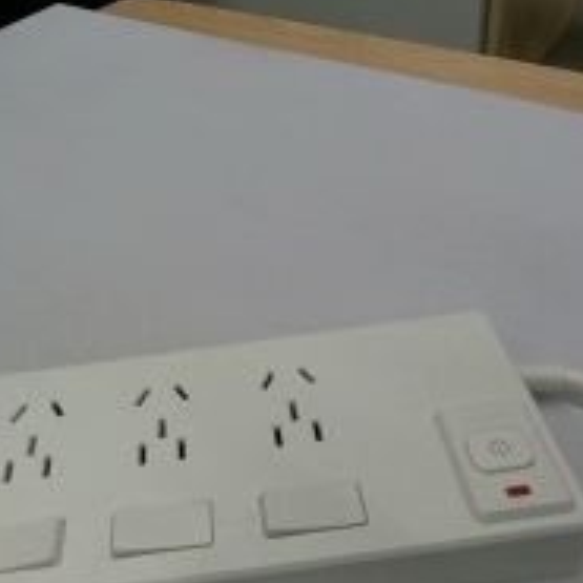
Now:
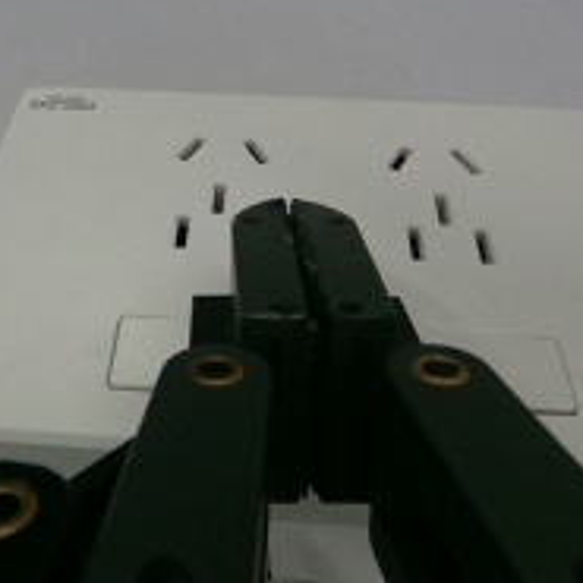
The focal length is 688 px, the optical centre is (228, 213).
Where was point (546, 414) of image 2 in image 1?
[194, 547]
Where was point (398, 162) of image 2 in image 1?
[141, 400]
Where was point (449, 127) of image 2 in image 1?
[174, 369]
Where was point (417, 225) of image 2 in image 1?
[145, 441]
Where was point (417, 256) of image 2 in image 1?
[142, 462]
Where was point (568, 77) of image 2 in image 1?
[294, 296]
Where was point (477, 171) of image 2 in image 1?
[187, 398]
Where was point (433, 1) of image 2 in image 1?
[212, 251]
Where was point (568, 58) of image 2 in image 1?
[296, 281]
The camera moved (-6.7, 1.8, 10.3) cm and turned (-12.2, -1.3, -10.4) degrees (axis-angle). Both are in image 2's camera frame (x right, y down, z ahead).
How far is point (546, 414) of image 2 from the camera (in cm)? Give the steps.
In image 1: (194, 547)
Lens distortion: small
Without the rotation = (194, 547) rotated by (12.2, 1.3, 10.4) degrees = (169, 372)
Shift in x = 169 - 546 = -377 px
Pixels from centre = 169 - 228 = -59 px
Depth = (focal length * move right - pixels from centre * move ahead) / shift = (688 * (-6.7) - (-59) * 10.3) / (-377) = (-4609.6 - (-607.7)) / (-377) = -4001.9 / (-377) = 10.6 cm
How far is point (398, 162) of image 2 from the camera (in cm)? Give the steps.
In image 1: (141, 400)
Lens distortion: small
Without the rotation = (141, 400) rotated by (12.2, 1.3, 10.4) degrees = (141, 233)
Shift in x = 141 - 398 = -257 px
Pixels from centre = 141 - 228 = -87 px
Depth = (focal length * move right - pixels from centre * move ahead) / shift = (688 * (-6.7) - (-87) * 10.3) / (-257) = (-4609.6 - (-896.1)) / (-257) = -3713.5 / (-257) = 14.4 cm
